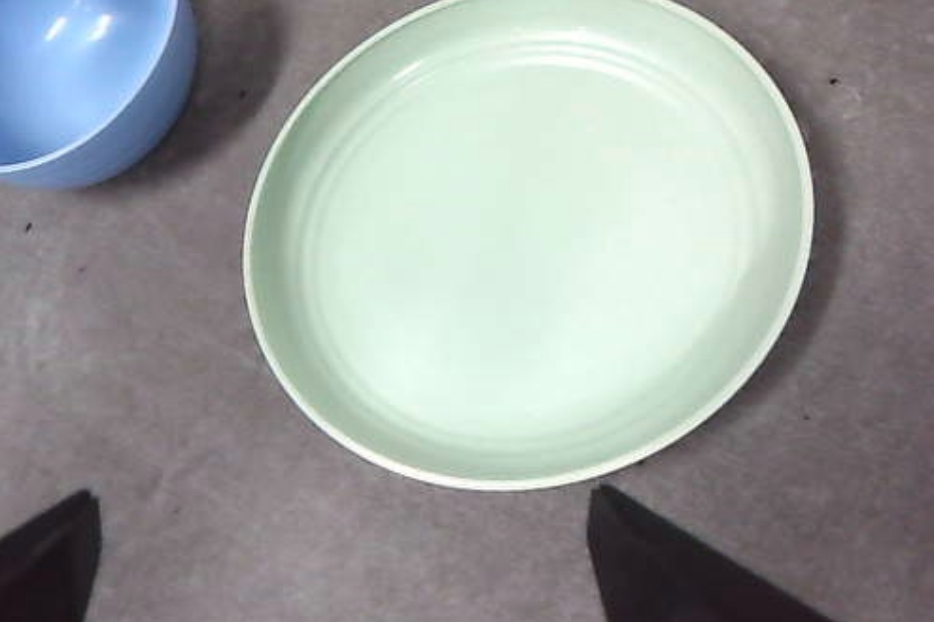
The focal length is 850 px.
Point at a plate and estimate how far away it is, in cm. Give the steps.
Location: (528, 229)
Endpoints: (244, 235), (812, 235)
Apparent size = 812 − 244 = 568 px
Physical size ≈ 19.8 cm
Distance from the camera = focal length × physical size / apparent size = 850 × 19.8 / 568 = 29.6 cm
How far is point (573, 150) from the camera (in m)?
0.33
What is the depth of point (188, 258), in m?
0.37
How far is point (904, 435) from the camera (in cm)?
26.3
